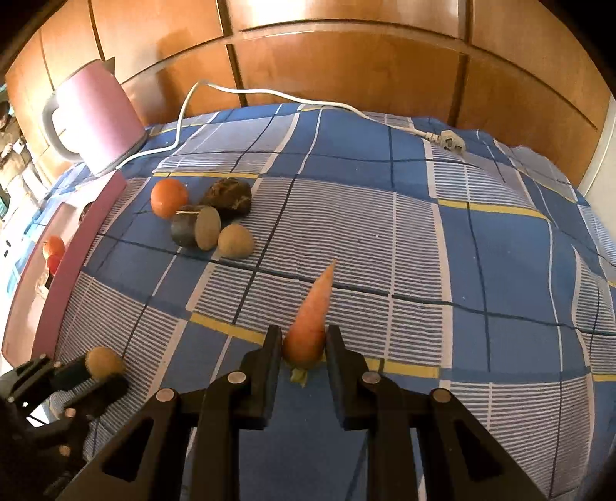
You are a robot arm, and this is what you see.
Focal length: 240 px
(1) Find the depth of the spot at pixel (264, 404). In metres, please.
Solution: 0.068
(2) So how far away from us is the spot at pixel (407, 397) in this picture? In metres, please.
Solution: 0.071
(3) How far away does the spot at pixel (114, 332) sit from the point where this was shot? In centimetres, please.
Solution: 14.2
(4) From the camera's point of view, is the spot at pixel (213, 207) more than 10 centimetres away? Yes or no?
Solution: Yes
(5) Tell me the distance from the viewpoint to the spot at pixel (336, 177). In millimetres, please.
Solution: 219
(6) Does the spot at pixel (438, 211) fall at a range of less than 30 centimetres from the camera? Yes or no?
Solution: Yes
